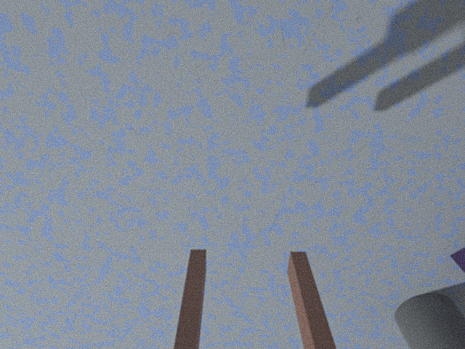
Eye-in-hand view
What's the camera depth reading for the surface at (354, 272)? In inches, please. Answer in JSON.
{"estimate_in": 10.3}

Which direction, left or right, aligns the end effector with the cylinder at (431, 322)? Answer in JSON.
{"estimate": "right"}

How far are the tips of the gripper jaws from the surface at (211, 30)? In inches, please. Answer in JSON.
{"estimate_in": 5.1}

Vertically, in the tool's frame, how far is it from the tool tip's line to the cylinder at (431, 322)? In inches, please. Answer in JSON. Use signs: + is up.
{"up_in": -5.4}

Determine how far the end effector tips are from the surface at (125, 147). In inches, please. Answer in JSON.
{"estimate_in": 5.1}

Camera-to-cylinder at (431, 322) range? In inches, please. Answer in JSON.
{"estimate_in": 9.9}

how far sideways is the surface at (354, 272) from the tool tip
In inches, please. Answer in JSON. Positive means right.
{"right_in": 4.0}

